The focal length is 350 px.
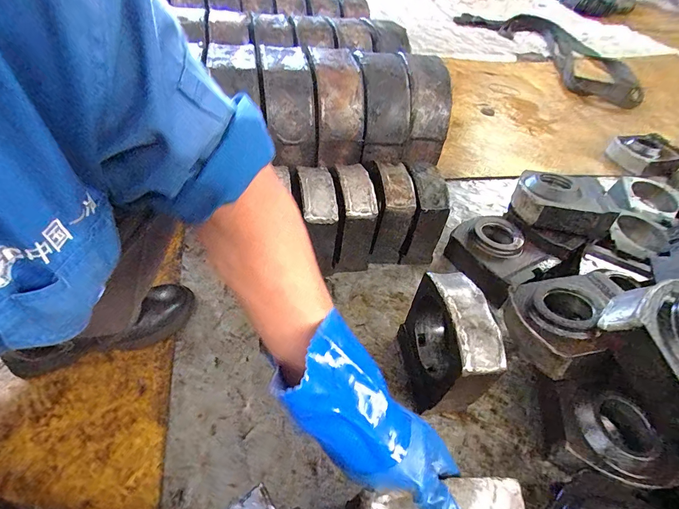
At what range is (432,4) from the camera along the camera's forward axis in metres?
1.877

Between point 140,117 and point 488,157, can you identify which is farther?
point 488,157

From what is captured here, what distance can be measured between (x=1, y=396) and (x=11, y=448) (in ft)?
0.282

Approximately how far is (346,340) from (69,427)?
467mm

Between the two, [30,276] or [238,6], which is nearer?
[30,276]

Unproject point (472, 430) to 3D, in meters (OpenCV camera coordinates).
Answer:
(0.205, 0.272, 0.535)

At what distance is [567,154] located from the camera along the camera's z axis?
3.894 feet

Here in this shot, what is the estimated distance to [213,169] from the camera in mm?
282

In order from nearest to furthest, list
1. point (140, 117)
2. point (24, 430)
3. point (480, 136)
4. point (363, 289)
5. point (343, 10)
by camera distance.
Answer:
point (140, 117) → point (24, 430) → point (363, 289) → point (343, 10) → point (480, 136)

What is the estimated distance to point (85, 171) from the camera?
25.0 centimetres

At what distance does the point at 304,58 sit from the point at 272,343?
0.612 meters

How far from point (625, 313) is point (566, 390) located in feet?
0.515

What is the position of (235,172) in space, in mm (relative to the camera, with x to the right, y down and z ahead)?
(-87, -69, 290)

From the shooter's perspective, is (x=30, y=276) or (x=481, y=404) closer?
(x=30, y=276)

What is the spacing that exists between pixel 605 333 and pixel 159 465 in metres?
0.651

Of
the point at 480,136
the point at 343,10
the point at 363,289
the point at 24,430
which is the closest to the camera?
the point at 24,430

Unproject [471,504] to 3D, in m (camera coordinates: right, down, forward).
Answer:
(0.120, 0.228, 0.316)

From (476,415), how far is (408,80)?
61.6 centimetres

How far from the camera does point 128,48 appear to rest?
0.202 meters

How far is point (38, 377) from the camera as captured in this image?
1.740 feet

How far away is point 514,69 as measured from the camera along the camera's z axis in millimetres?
1482

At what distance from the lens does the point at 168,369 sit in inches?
21.71

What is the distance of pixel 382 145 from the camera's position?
0.724 metres
